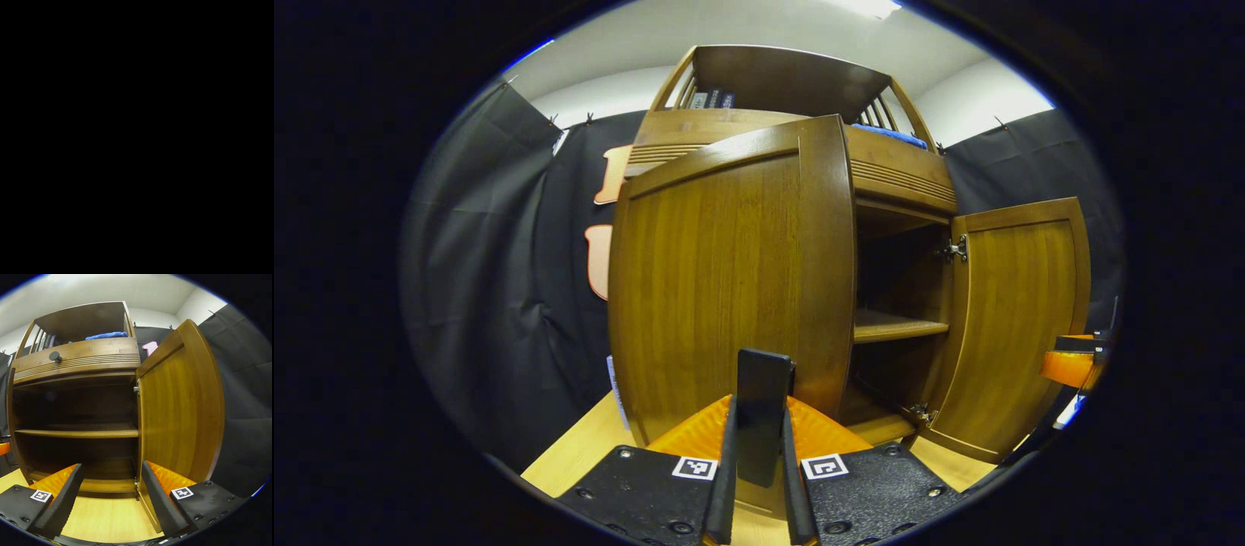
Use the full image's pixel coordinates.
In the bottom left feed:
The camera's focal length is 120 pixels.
Prompt: Ranking pixel (87, 496) and pixel (193, 464) by distance from the camera, which comes out farther?
[A] pixel (193, 464) [B] pixel (87, 496)
Response: [B] pixel (87, 496)

Prompt: Which one is less deep in the scene, the brown wooden double-door shoe cabinet near (75, 355) or pixel (56, 420)?
[A] pixel (56, 420) [B] the brown wooden double-door shoe cabinet near (75, 355)
Response: [B] the brown wooden double-door shoe cabinet near (75, 355)

Prompt: Taking depth into account, what's the distance between pixel (119, 328) and pixel (108, 491)?
[A] 104.2 centimetres [B] 203.7 centimetres
Response: [A] 104.2 centimetres

Prompt: Does the camera see pixel (119, 328) from a shorter distance than pixel (130, 484)?
[A] Yes [B] No
Response: [B] No

Prompt: Can you estimate how far pixel (130, 484) is from the brown wooden double-door shoe cabinet near (75, 355)?
[A] 37.3 centimetres [B] 23.0 centimetres [C] 60.5 centimetres
Response: [C] 60.5 centimetres

Prompt: What's the distance to pixel (190, 429) from the camera position?
[A] 13.7 centimetres [B] 6.5 centimetres
Response: [A] 13.7 centimetres

Prompt: Find the distance between pixel (108, 491) and the camera.
[A] 36.0 centimetres [B] 12.7 centimetres [C] 21.4 centimetres [D] 60.5 centimetres
Response: [A] 36.0 centimetres

